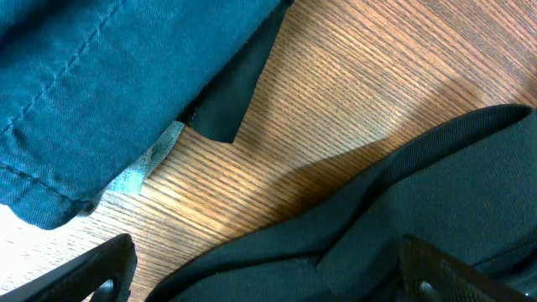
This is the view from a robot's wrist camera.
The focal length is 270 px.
Q: how much left or right till im lined up with the dark cloth at <448, 191>
[millimetres] Format: JSON Use signs: + is right.
A: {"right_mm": 88}
Q: Going 20 mm along the direction the fingers point: short of the dark cloth at <448, 191> still? Format: JSON
A: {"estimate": true}
